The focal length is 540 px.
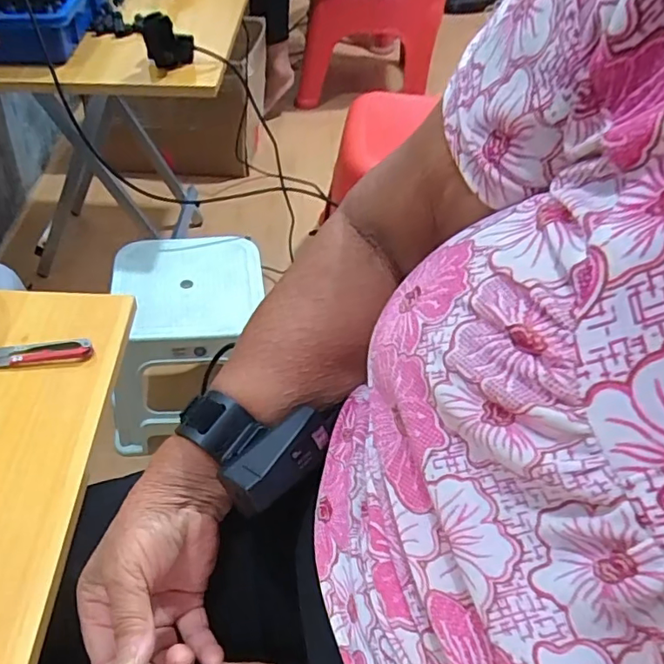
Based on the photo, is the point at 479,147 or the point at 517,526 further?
the point at 479,147

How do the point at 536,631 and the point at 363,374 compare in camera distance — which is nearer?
the point at 536,631

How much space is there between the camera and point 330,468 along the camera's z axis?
29.6cm

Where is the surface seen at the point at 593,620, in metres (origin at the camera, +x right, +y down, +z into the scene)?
(0.071, 0.083, 0.158)

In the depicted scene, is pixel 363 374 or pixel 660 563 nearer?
pixel 660 563

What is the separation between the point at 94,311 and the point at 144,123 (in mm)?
1101

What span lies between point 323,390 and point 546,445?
17.8 centimetres

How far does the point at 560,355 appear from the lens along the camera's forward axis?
0.572 feet

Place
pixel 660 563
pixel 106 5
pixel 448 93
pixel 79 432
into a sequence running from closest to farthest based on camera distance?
1. pixel 660 563
2. pixel 448 93
3. pixel 79 432
4. pixel 106 5

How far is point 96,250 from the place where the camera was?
4.351ft

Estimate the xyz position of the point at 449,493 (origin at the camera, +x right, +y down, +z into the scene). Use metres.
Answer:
(0.038, 0.058, 0.190)

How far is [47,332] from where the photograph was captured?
1.444 feet

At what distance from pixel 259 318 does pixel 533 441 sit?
0.202 metres

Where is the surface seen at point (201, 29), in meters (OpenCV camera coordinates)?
(-0.287, -0.600, 1.204)

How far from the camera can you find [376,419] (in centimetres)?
23.7

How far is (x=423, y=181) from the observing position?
292 millimetres

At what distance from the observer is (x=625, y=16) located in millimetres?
190

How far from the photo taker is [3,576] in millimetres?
291

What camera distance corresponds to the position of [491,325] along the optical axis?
0.193m

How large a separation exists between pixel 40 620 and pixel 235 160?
147.1cm

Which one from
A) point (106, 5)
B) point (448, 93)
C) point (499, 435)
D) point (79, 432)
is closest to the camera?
point (499, 435)

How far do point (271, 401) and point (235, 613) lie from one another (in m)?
0.540

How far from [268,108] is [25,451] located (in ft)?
5.679
